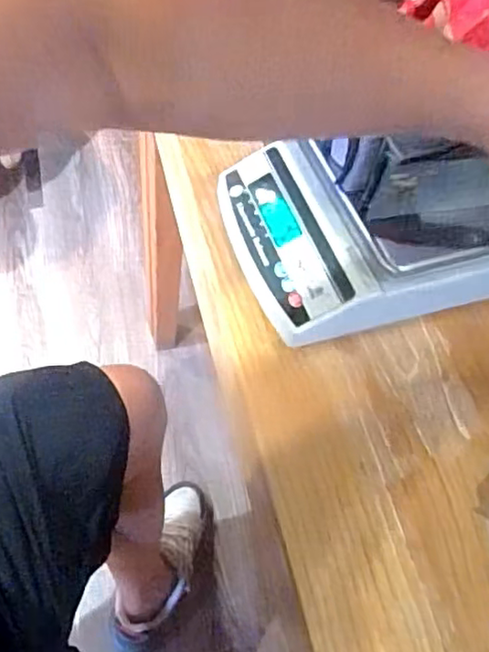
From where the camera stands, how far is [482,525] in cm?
47.6

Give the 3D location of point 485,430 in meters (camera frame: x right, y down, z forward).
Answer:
(0.196, 0.090, 0.525)

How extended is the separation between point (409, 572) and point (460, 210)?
0.965 feet

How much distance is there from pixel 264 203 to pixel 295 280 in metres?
0.091

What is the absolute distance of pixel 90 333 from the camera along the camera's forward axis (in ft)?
4.538

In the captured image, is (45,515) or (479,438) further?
(45,515)

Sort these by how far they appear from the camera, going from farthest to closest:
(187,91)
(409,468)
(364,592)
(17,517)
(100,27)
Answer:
(17,517) → (409,468) → (364,592) → (187,91) → (100,27)

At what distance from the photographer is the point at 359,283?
0.521 metres

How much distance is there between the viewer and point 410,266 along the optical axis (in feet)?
1.669

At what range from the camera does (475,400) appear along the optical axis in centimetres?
54.0

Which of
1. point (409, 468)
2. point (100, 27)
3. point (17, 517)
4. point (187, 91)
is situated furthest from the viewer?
point (17, 517)

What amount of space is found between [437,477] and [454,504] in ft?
0.077

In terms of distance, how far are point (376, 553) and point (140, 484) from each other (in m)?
0.379

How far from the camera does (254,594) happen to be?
113.5 centimetres

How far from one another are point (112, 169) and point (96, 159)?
54 millimetres

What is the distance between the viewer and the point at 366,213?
1.716ft

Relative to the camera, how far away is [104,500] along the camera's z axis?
67.4cm

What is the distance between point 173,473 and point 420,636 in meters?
0.817

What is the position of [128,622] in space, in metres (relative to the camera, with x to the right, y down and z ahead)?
(-0.188, 0.477, 0.937)

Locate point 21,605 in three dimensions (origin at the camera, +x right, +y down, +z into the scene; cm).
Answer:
(-20.0, 25.2, 51.7)

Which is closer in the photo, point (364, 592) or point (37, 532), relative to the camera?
point (364, 592)

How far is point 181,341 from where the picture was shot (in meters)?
1.402

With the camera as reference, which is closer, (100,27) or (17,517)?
(100,27)
